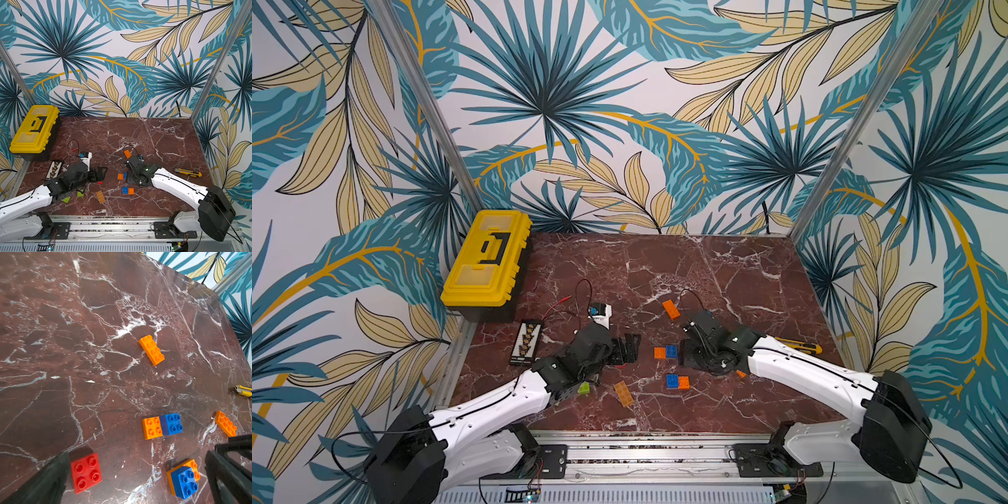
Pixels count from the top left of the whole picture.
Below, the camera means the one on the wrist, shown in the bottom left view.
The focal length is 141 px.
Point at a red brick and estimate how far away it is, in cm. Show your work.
Location: (86, 472)
Edges: (72, 475), (100, 470)
Apparent size = sqrt((100 - 72)^2 + (475 - 470)^2) = 28 px
Actual size: about 3.2 cm
Depth = focal length * actual size / apparent size = 141 * 3.2 / 28 = 16.1 cm
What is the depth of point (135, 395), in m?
0.264
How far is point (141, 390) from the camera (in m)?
0.276
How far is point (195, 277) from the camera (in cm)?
61.8
